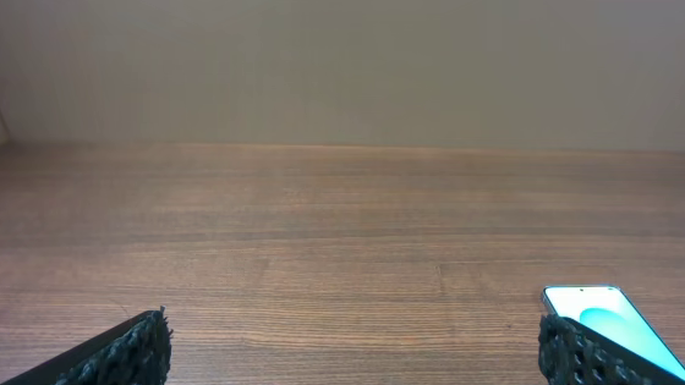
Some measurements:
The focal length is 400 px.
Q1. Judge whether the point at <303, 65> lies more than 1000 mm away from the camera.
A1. no

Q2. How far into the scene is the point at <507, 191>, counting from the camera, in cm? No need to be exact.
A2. 51 cm

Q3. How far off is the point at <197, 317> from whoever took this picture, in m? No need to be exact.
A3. 0.33 m

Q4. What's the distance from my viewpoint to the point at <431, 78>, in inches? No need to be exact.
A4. 23 in

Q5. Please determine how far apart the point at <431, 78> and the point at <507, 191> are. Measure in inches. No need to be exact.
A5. 8 in

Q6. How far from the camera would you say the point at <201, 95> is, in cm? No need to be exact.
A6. 61 cm

